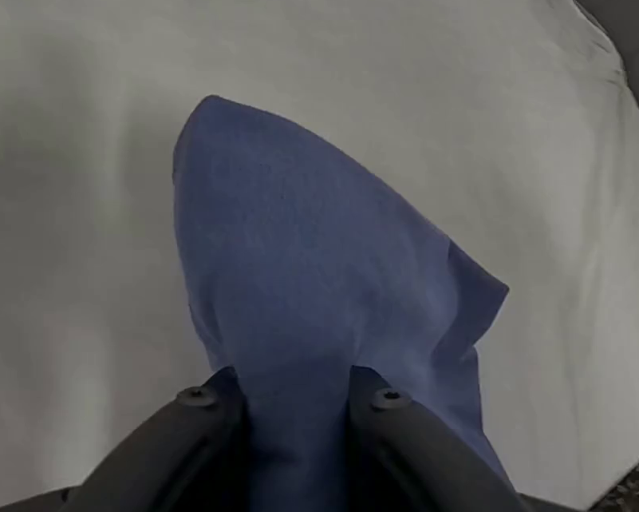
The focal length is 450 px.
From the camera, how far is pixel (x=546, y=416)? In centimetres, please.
around 32.3 centimetres
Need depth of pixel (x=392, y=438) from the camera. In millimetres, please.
around 84 millimetres
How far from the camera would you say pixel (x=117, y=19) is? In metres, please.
around 0.203 metres
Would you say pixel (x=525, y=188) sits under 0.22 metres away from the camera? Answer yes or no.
no
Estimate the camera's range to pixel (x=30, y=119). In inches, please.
around 6.6 inches
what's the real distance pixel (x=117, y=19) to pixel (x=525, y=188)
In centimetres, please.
around 37.3 centimetres
